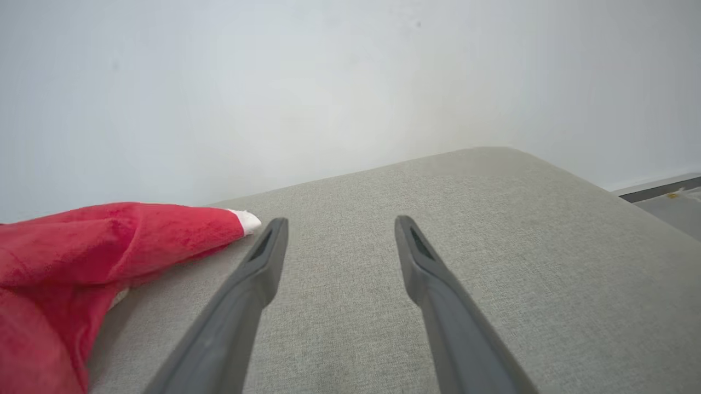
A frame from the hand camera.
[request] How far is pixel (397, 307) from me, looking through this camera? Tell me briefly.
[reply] About 0.21 m from the camera.
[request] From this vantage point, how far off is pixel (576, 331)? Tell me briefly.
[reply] Around 0.17 m.
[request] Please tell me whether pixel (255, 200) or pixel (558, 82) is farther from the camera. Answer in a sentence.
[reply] Pixel (558, 82) is more distant.
